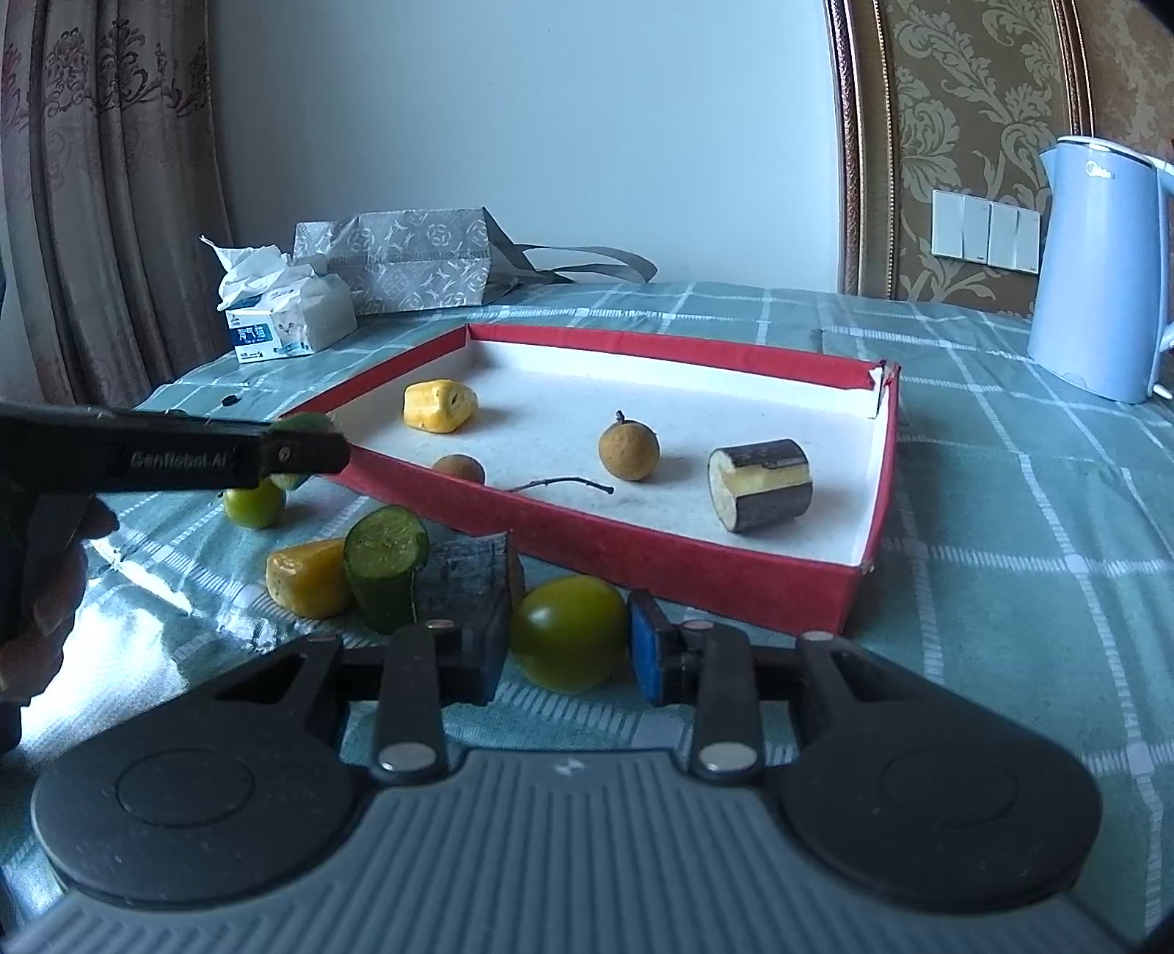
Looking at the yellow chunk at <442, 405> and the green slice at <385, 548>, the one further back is the yellow chunk.
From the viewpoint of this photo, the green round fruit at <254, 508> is twenty-five centimetres away.
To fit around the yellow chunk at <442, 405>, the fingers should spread three centimetres.
